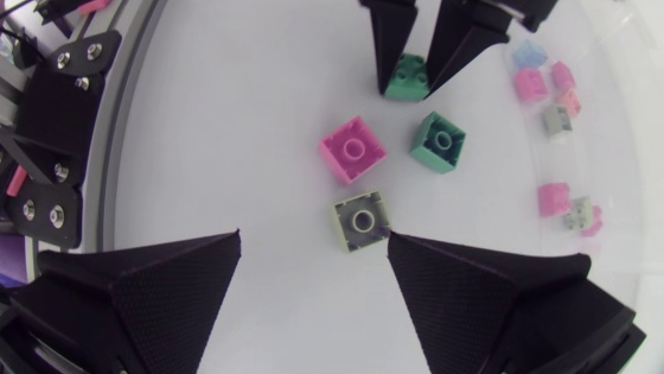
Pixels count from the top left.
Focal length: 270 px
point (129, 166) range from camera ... 15.8 cm
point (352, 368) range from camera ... 16.3 cm
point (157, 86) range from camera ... 17.0 cm
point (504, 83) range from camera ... 22.6 cm
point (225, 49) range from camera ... 18.3 cm
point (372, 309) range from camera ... 17.2 cm
